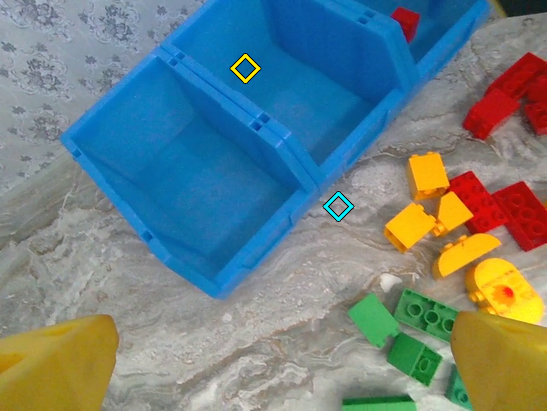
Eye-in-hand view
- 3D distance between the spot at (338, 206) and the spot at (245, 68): 9.6 inches
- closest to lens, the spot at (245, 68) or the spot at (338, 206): The spot at (338, 206)
